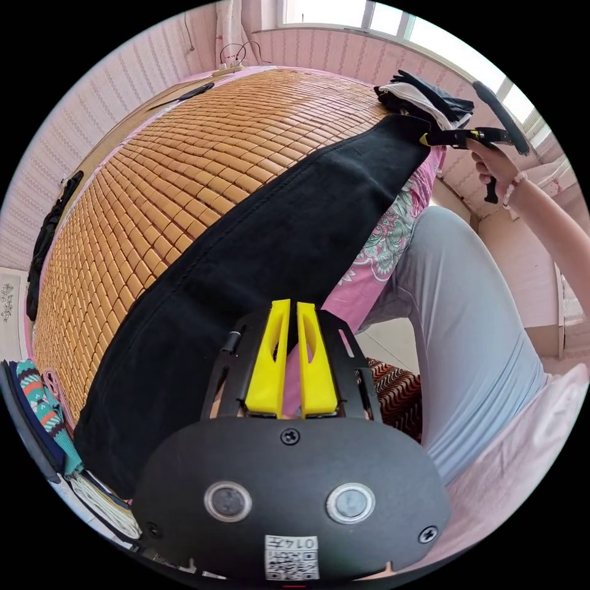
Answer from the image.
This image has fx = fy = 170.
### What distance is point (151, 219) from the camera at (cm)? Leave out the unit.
24.2

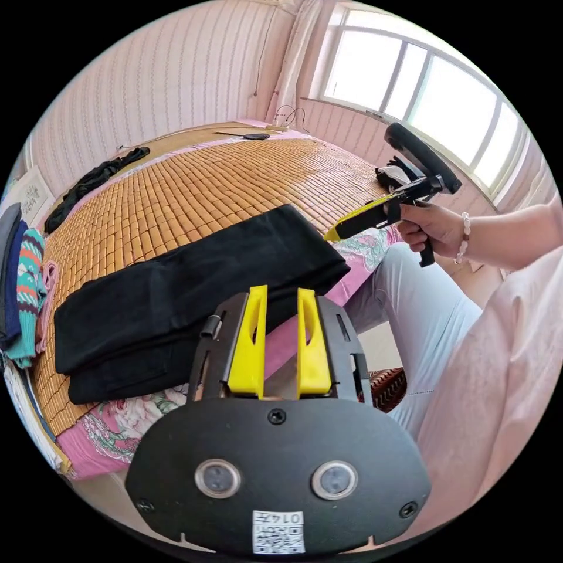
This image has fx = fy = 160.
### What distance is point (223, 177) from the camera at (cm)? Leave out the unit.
52.5

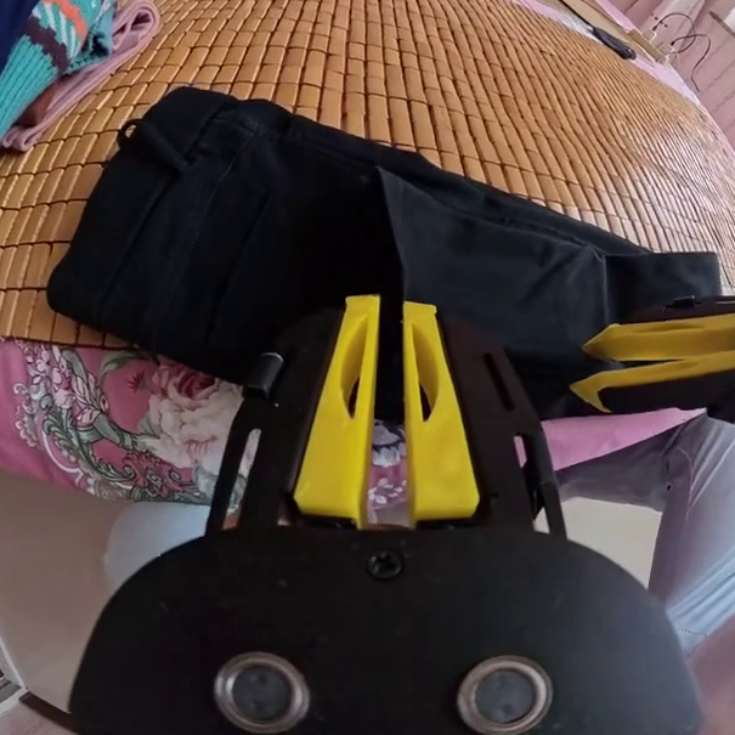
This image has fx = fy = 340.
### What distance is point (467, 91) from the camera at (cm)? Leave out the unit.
38.0

